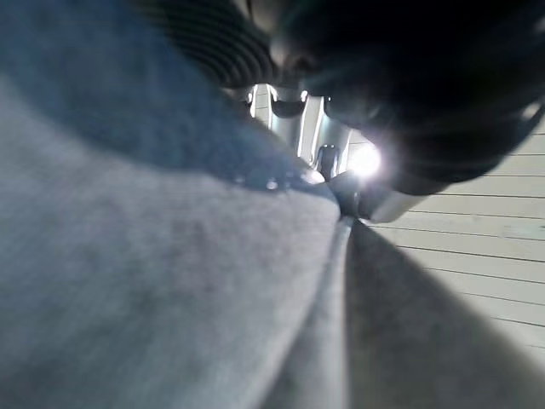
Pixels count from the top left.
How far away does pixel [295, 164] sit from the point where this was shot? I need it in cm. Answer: 9.3 cm
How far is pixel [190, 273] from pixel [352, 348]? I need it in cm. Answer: 4.2 cm
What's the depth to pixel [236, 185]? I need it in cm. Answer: 8.1 cm
